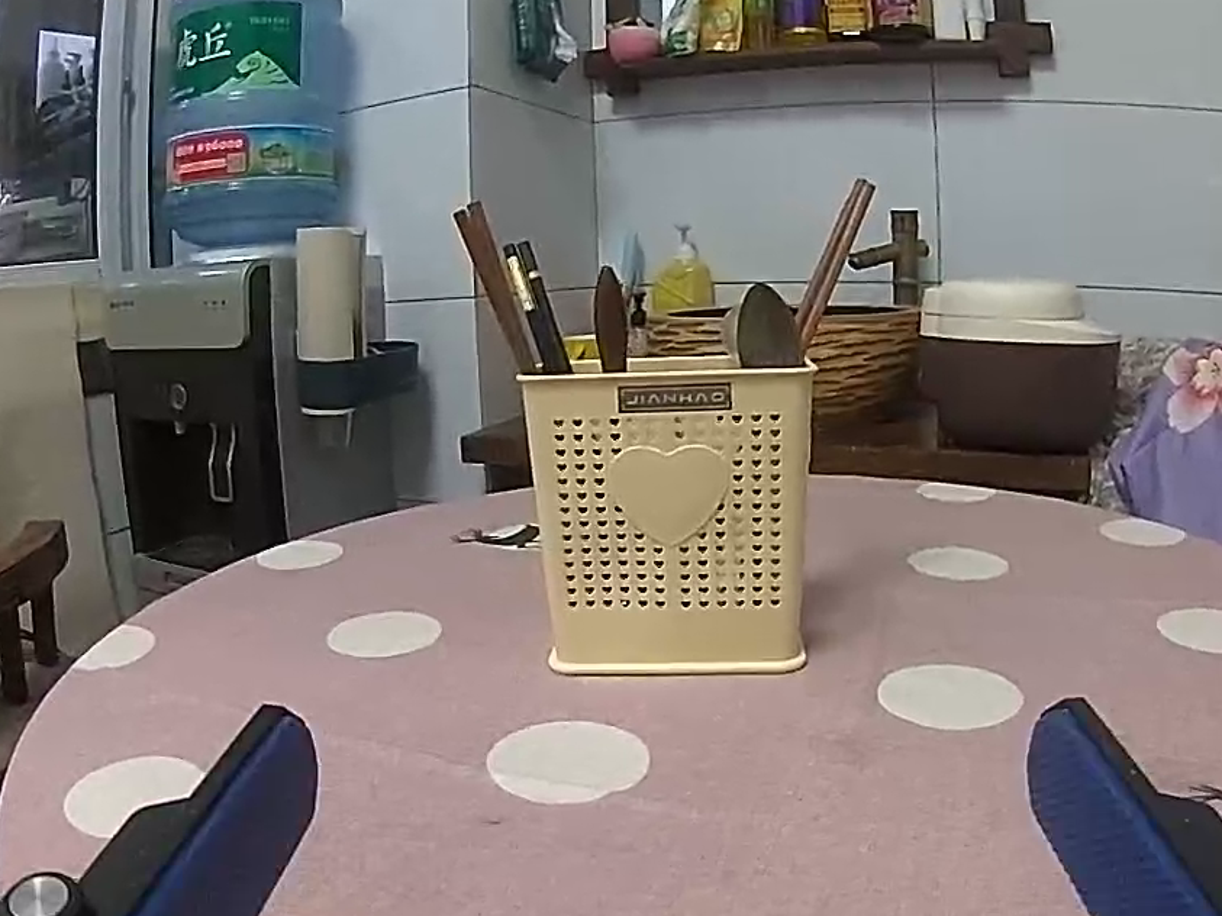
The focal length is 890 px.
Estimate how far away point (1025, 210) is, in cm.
130.2
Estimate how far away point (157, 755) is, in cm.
35.1
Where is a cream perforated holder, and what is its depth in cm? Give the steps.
Pixel: (666, 465)
Opposite edges: (538, 515), (803, 515)
Apparent size = 803 − 538 = 265 px
Physical size ≈ 13.0 cm
Distance = focal length × physical size / apparent size = 890 × 13.0 / 265 = 43.7 cm
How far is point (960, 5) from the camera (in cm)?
119.3
